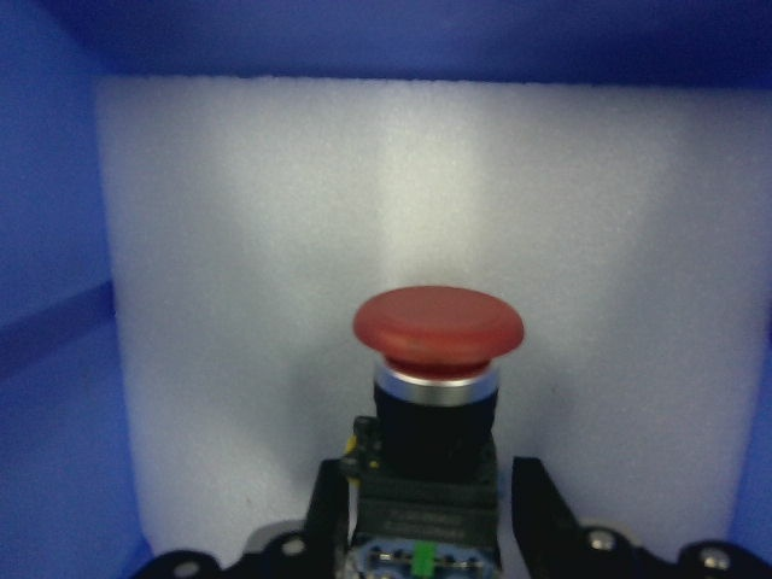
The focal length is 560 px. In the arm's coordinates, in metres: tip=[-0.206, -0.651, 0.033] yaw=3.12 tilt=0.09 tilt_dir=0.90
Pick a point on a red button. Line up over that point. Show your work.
Red button: pixel (432, 331)
Spot straight below the gripper: (429, 491)
Error right in the picture ≈ 0.001 m
Error up in the picture ≈ 0.055 m
Picture right, in the arm's axes = (cos(yaw), sin(yaw)) = (cos(3.12), sin(3.12)) = (-1.000, 0.022)
Picture up, in the arm's axes = (-sin(yaw), cos(yaw)) = (-0.022, -1.000)
Move = error right × picture right + error up × picture up = 0.001 × (-1.000, 0.022) + 0.055 × (-0.022, -1.000) = (-0.002, -0.055) m
New position = tip + move = (-0.206, -0.651) + (-0.002, -0.055) = (-0.208, -0.706) m
Length of the move = √((-0.002)² + (-0.055)²) = 0.055 m
Lined up to begin with (within 0.02 m)? 0.055 ≥ 0.02, so no
